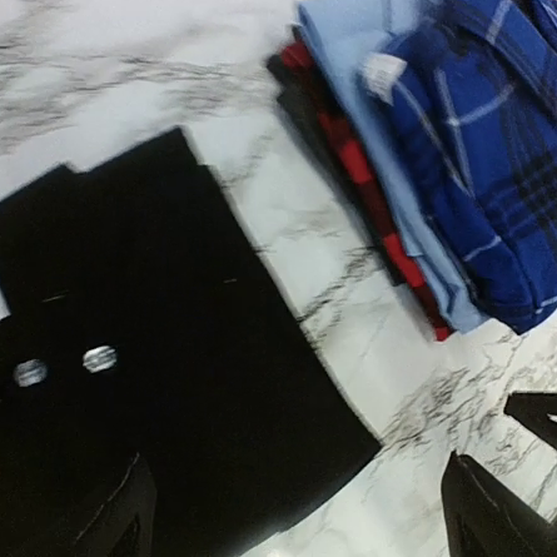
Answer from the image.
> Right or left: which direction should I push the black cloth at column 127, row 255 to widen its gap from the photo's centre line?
left
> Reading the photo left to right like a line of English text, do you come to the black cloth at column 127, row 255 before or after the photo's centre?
before
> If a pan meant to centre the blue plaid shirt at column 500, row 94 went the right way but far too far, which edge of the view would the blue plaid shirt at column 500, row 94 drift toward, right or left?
left
